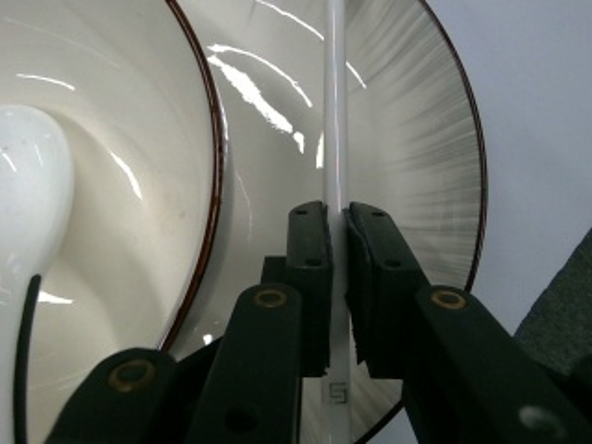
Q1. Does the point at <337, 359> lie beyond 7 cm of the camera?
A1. yes

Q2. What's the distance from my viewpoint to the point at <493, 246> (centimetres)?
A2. It's roughly 14.4 cm from the lens.

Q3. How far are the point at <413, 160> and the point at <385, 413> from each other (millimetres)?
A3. Around 74 mm, point to point.

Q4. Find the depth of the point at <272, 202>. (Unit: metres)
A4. I'd estimate 0.140 m.

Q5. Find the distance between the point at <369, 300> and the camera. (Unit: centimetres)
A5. Around 8.0 cm.

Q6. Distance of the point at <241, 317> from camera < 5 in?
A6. yes

